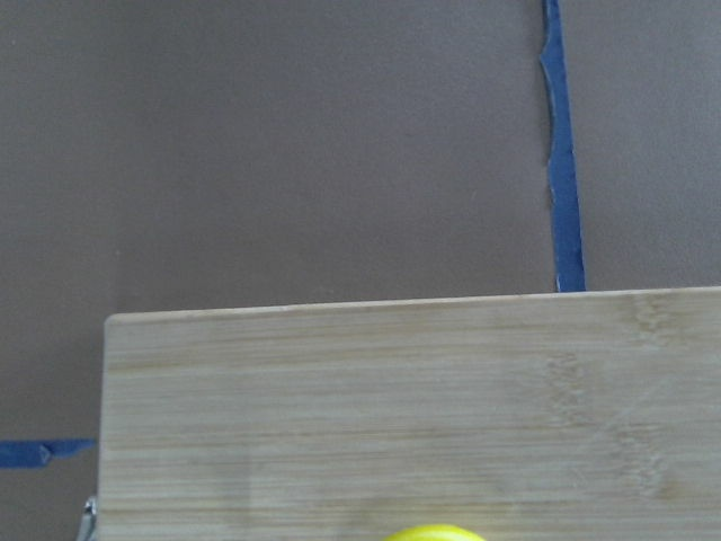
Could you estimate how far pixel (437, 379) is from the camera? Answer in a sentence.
The depth is 17.7 cm.

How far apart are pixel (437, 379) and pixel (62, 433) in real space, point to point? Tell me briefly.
Roughly 14.3 cm in a straight line.

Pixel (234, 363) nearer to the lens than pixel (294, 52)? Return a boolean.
true

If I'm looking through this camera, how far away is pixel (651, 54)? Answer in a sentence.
Pixel (651, 54) sits about 19.9 cm away.

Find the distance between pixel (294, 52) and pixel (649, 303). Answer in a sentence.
That's roughly 16.3 cm.

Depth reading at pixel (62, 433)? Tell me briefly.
Maybe 19.7 cm.

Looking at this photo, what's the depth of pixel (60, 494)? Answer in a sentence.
It's about 19.5 cm away.

